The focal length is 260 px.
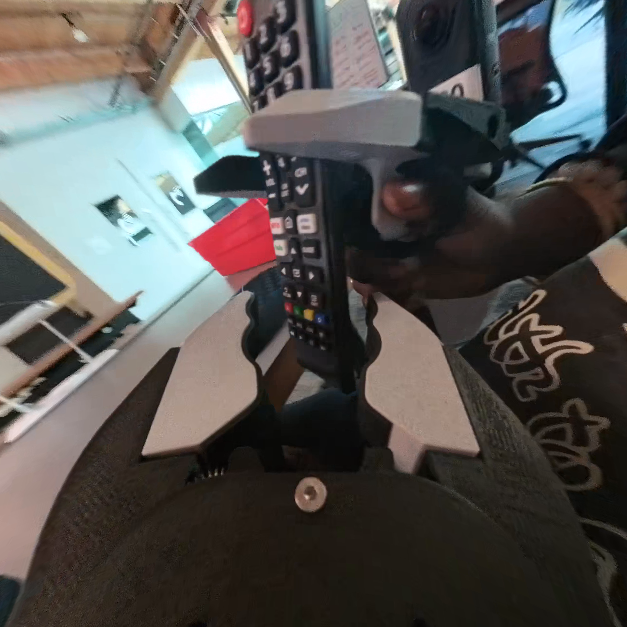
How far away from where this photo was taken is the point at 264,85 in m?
0.096

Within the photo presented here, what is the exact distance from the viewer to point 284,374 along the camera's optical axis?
8.44 inches

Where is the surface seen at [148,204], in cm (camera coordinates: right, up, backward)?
(-291.5, 192.1, -465.5)

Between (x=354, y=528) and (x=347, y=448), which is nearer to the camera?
(x=354, y=528)

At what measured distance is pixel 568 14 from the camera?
2.604 meters

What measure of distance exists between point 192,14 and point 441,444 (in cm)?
564.0

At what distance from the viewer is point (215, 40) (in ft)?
12.344

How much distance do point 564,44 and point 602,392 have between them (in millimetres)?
4425

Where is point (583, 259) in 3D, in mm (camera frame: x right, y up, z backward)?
(113, 23, -110)

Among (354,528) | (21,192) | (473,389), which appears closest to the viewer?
(354,528)

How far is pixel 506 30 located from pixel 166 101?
561.9cm

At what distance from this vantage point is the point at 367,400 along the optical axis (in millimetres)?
72

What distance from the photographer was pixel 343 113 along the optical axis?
0.071 meters

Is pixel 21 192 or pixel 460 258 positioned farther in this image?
pixel 21 192

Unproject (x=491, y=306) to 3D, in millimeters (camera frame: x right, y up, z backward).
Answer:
(105, 4, -155)

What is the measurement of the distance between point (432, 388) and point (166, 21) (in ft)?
20.204

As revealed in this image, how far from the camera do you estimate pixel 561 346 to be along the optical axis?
10.3cm

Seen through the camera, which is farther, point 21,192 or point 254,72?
point 21,192

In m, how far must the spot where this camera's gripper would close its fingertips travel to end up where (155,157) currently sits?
6.207

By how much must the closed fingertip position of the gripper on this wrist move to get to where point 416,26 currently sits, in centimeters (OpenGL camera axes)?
(5.8, 14.9, -0.2)

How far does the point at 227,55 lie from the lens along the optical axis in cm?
386.1

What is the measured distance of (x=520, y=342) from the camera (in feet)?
0.386

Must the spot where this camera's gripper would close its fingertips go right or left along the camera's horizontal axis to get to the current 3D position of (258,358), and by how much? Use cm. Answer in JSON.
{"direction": "left", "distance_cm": 4.7}

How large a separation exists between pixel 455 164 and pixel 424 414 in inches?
3.85

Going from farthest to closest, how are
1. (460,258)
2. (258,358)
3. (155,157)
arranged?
(155,157) > (258,358) > (460,258)

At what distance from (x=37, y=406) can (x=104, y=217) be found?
482.6 centimetres

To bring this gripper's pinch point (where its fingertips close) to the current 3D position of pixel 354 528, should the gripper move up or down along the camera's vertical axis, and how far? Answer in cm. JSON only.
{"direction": "down", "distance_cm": 4.6}
